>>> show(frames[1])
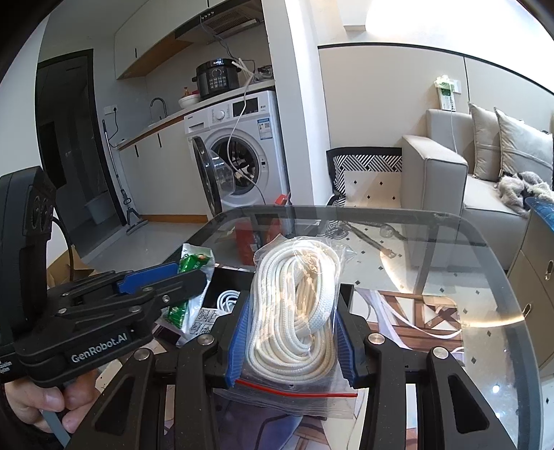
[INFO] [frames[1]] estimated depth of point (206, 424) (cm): 3.6
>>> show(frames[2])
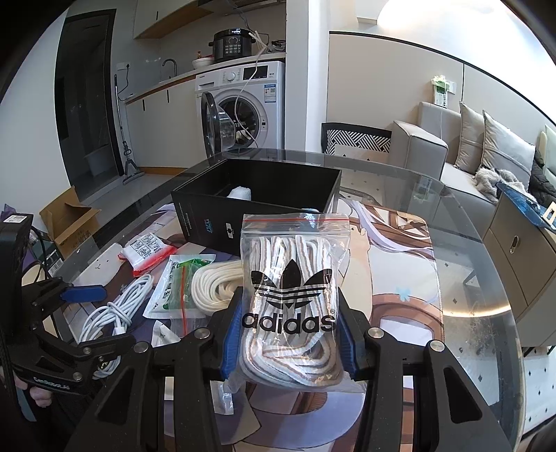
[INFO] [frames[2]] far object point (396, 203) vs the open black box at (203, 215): point (396, 203)
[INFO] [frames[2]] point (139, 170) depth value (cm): 181.0
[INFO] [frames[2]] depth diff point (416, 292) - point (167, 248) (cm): -3.4
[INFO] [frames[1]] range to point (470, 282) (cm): 23.8
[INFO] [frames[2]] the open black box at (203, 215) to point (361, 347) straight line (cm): 20.2
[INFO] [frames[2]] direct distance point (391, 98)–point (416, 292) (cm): 155.9
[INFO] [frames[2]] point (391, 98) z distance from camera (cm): 114.6
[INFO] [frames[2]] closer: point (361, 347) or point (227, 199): point (361, 347)
